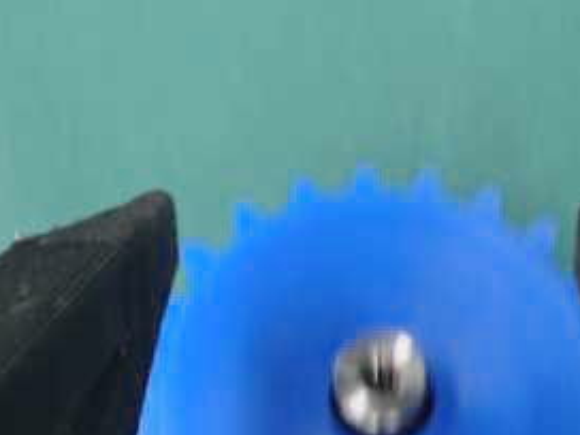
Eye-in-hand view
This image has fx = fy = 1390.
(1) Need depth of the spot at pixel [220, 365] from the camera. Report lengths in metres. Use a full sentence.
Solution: The range from the camera to the spot at pixel [220, 365] is 0.181 metres.
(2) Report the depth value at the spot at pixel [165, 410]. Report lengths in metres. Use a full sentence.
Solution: The camera is separated from the spot at pixel [165, 410] by 0.179 metres.
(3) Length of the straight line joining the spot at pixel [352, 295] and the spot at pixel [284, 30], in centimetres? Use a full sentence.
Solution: Taking depth into account, the spot at pixel [352, 295] and the spot at pixel [284, 30] are 8.3 centimetres apart.
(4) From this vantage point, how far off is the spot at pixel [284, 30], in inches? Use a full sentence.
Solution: The distance between the lens and the spot at pixel [284, 30] is 10.0 inches.
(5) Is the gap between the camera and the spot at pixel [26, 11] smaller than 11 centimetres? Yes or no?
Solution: No.
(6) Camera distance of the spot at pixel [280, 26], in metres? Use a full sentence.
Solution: In camera coordinates, the spot at pixel [280, 26] has a depth of 0.254 metres.
